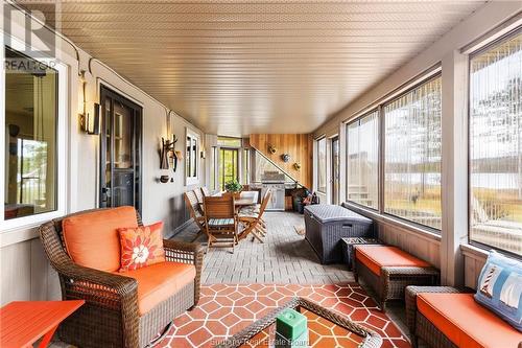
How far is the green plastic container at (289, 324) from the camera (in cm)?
112.7
